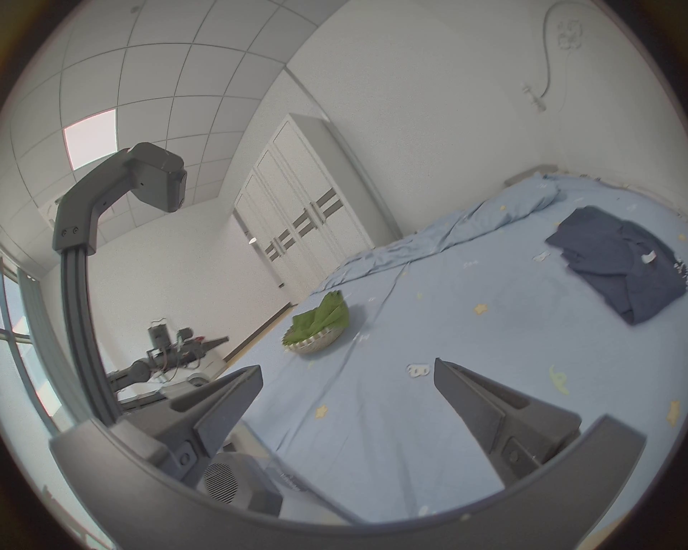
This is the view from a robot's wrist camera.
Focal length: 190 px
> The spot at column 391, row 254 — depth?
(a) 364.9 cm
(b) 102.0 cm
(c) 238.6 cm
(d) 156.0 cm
b
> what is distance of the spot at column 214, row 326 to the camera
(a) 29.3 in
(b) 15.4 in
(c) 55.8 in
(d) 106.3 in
d
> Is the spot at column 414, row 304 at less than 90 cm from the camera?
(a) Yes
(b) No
a
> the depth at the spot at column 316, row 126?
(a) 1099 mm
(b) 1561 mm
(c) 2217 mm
b
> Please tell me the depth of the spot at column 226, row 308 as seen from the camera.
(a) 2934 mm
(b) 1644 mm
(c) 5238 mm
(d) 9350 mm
a
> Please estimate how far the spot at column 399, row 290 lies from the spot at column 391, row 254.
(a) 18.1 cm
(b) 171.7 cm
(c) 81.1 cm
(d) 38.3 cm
d
